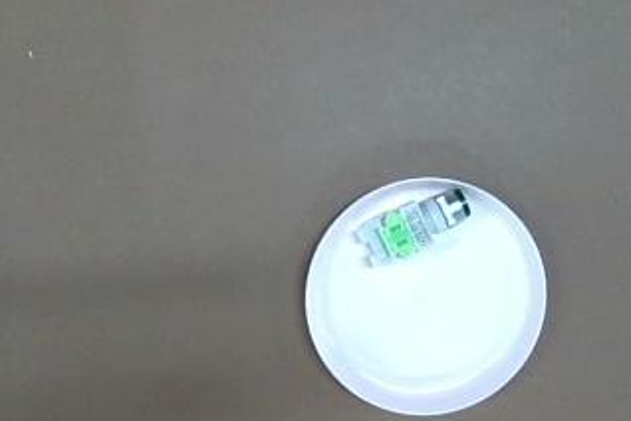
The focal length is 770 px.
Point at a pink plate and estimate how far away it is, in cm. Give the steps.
Pixel: (437, 334)
Edges: (340, 382), (511, 211)
Size in pixels = √((511 - 340)² + (382 - 211)²) = 242 px
Actual size ≈ 18.6 cm
Distance from the camera = focal length · actual size / size in pixels = 770 · 18.6 / 242 = 59.2 cm
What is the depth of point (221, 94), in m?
0.586
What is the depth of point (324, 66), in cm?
58.2
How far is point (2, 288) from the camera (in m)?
0.610
